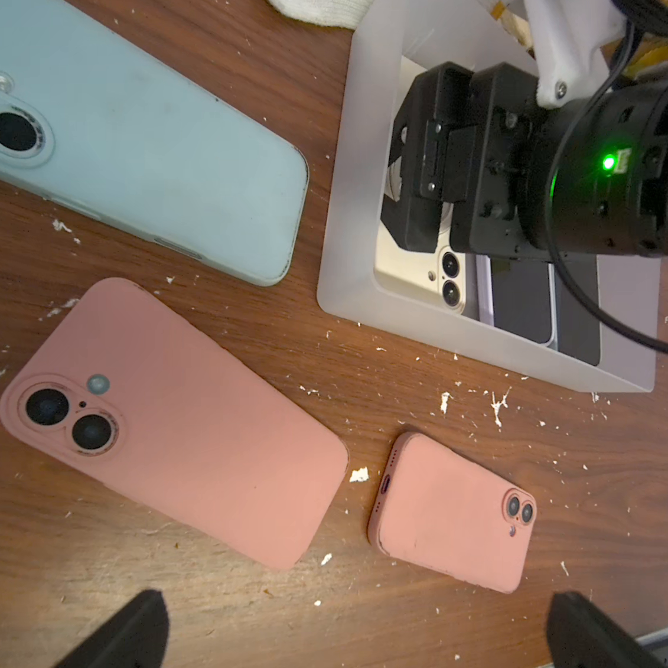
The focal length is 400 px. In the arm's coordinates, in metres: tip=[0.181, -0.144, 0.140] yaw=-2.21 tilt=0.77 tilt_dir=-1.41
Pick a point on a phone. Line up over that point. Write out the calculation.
Phone: pixel (27, 94)
Where the gripper would land: (215, 486)
Error right in the picture ≈ -0.077 m
Error up in the picture ≈ 0.156 m
Picture right, in the arm's axes = (cos(yaw), sin(yaw)) = (cos(-2.21), sin(-2.21)) = (-0.597, -0.803)
Picture up, in the arm's axes = (-sin(yaw), cos(yaw)) = (0.803, -0.597)
Move = error right × picture right + error up × picture up = -0.077 × (-0.597, -0.803) + 0.156 × (0.803, -0.597) = (0.171, -0.031) m
Target = tip + move = (0.181, -0.144) + (0.171, -0.031) = (0.352, -0.175) m
Distance to move = √(0.171² + (-0.031)²) = 0.174 m
Lined up before moving (within 0.02 m)? 0.174 ≥ 0.02, so no
